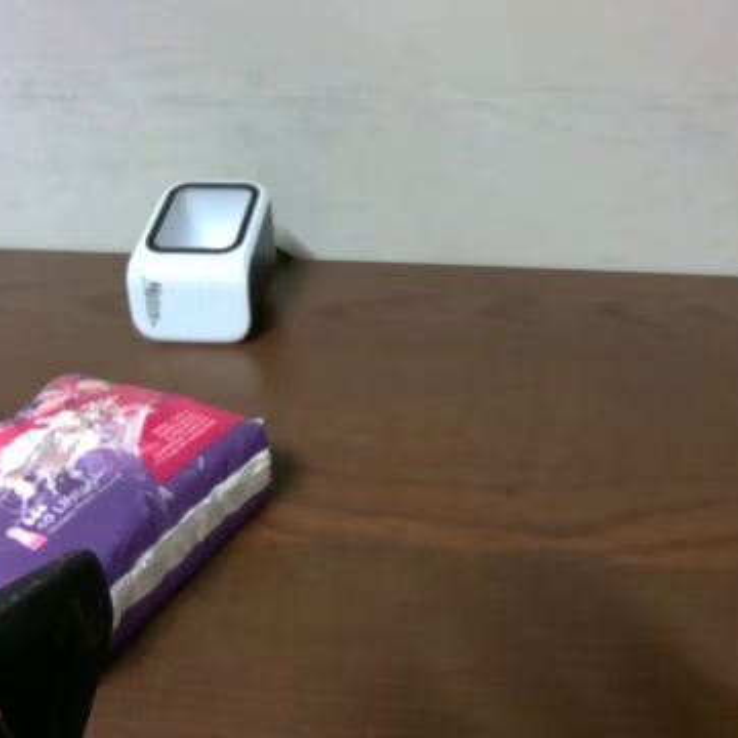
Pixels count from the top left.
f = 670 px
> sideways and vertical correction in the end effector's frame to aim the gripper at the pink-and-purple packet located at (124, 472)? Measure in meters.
Left 0.129 metres; down 0.082 metres.
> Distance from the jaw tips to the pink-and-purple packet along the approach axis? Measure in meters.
0.158 metres.
